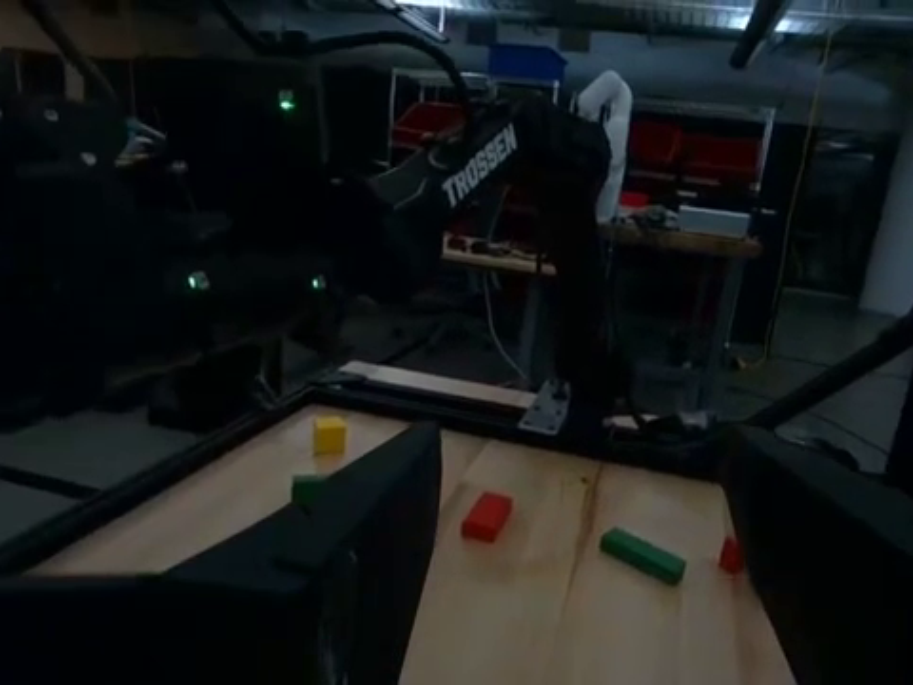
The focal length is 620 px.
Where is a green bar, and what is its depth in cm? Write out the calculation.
Location: (647, 558)
Edge pixels: (603, 535), (681, 574)
Size in the image = √((681 - 603)² + (574 - 535)²) = 87 px
Actual size ≈ 7.7 cm
Depth = focal length · actual size / size in the image = 620 · 7.7 / 87 = 54.9 cm
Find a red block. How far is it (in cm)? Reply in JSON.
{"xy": [485, 520], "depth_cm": 56.9}
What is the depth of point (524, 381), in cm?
333.4
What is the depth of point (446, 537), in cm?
55.9
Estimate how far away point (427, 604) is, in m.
0.470
